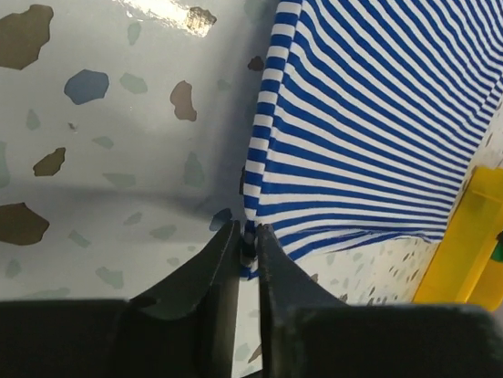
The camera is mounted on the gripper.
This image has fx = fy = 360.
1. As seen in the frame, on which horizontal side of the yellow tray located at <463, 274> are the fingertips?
left
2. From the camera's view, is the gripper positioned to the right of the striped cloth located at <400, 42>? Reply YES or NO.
NO
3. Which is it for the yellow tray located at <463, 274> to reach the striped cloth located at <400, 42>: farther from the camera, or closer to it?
closer
